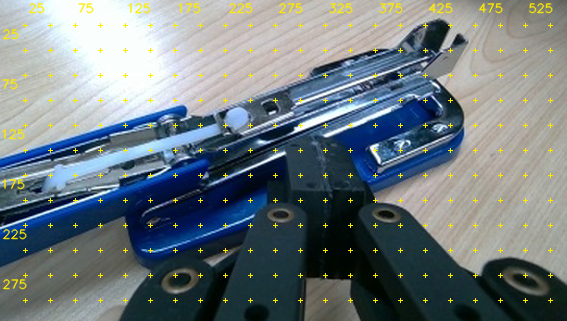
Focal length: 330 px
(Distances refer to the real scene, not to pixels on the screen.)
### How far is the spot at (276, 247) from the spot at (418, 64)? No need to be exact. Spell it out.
Ninety-two millimetres.

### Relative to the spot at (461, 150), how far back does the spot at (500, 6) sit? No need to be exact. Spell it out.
Sixty-one millimetres.

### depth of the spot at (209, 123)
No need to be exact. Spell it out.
One hundred one millimetres.

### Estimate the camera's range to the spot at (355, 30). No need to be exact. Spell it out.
One hundred eighty-two millimetres.

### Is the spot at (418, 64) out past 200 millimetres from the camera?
No.

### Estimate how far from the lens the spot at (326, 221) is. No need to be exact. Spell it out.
Seventy-eight millimetres.

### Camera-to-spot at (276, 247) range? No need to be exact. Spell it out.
Sixty-one millimetres.

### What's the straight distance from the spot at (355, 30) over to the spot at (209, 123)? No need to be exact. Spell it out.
One hundred twenty millimetres.

